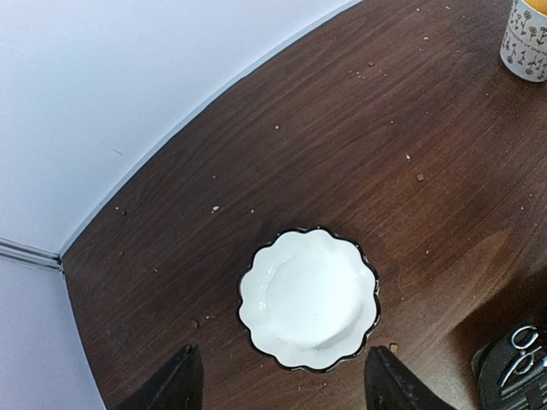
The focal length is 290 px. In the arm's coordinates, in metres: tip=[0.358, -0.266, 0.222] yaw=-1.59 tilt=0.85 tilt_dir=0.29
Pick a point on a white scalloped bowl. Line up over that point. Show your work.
White scalloped bowl: at (310, 307)
Spot straight below the gripper: (345, 335)
Offset right in the picture ≈ -0.038 m
Offset up in the picture ≈ 0.029 m
Picture right, in the arm's axes = (cos(yaw), sin(yaw)) = (cos(-1.59), sin(-1.59)) = (-0.019, -1.000)
Picture up, in the arm's axes = (-sin(yaw), cos(yaw)) = (1.000, -0.019)
Move = offset right * picture right + offset up * picture up = -0.038 * (-0.019, -1.000) + 0.029 * (1.000, -0.019) = (0.030, 0.037) m
Goal = tip + move = (0.358, -0.266) + (0.030, 0.037) = (0.388, -0.229) m
Distance to move = sqrt(0.030^2 + 0.037^2) = 0.048 m
Lined up already (within 0.02 m)? 0.048 >= 0.02, so no
